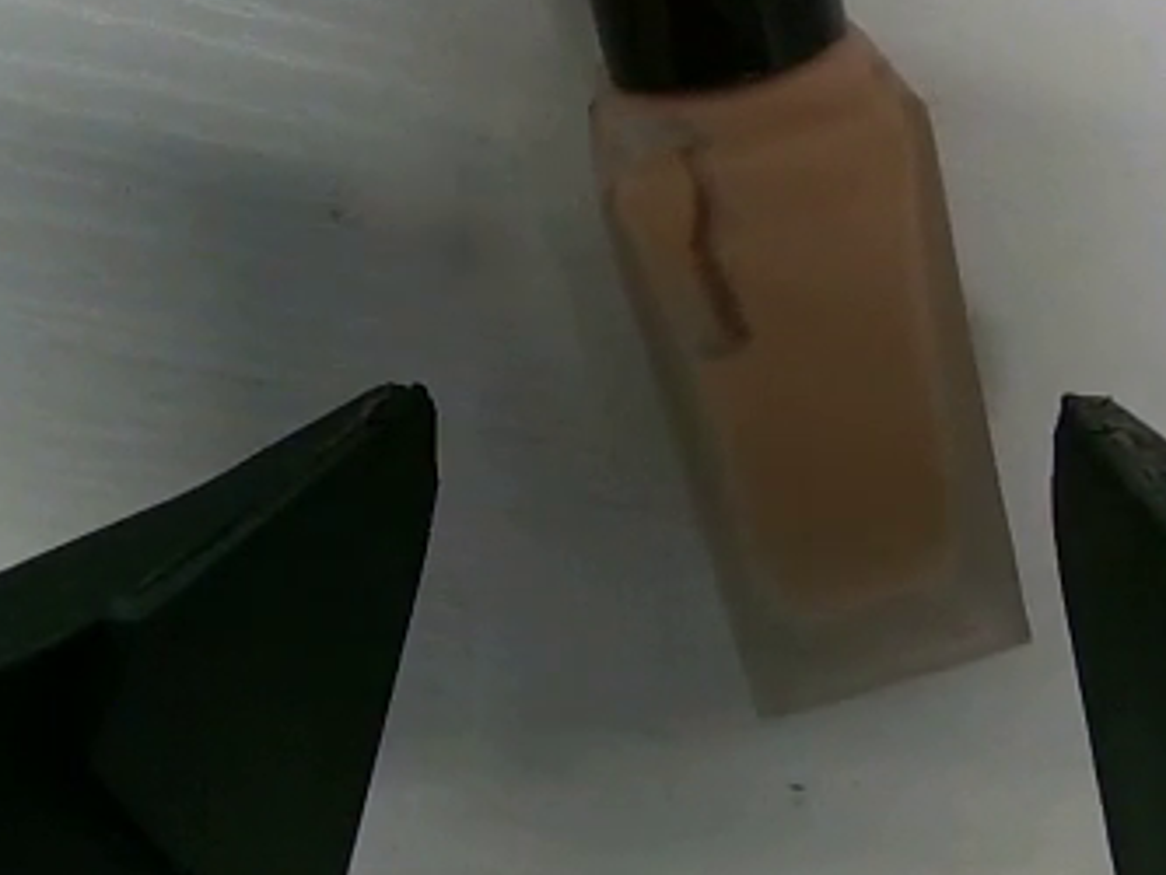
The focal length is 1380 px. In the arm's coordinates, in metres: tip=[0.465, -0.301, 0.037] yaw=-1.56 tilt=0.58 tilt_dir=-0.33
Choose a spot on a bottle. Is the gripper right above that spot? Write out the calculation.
Bottle: pixel (761, 138)
Spot straight below the gripper: (736, 419)
Offset right in the picture ≈ 0.000 m
Offset up in the picture ≈ 0.035 m
Picture right, in the arm's axes = (cos(yaw), sin(yaw)) = (cos(-1.56), sin(-1.56)) = (0.011, -1.000)
Picture up, in the arm's axes = (-sin(yaw), cos(yaw)) = (1.000, 0.011)
Move = offset right × picture right + offset up × picture up = 0.000 × (0.011, -1.000) + 0.035 × (1.000, 0.011) = (0.035, 0.000) m
Target = tip + move = (0.465, -0.301) + (0.035, 0.000) = (0.500, -0.301) m
Length of the move = √(0.035² + 0.000²) = 0.035 m
Lined up (within 0.02 m)? 0.035 ≥ 0.02, so no
